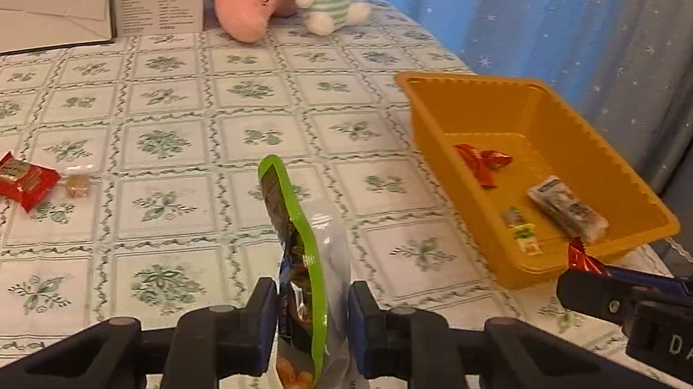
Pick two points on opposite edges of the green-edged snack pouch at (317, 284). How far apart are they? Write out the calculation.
True span ≈ 2.2 cm
Edge pixels: (279, 291), (349, 279)
Span in the image = √((349 - 279)² + (291 - 279)²) = 71 px
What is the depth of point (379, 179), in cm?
43.0
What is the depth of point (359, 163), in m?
0.445
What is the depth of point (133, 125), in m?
0.452
